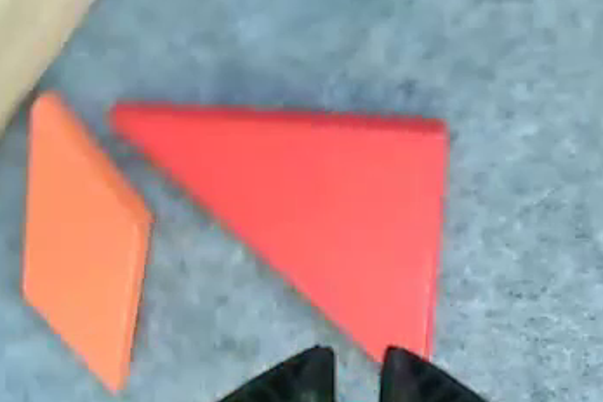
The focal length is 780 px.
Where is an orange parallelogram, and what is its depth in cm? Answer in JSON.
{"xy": [82, 234], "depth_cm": 17.4}
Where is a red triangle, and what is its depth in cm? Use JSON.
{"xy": [317, 207], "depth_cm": 16.7}
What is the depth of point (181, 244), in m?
0.18
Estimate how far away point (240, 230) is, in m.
0.17
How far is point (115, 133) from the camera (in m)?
0.17
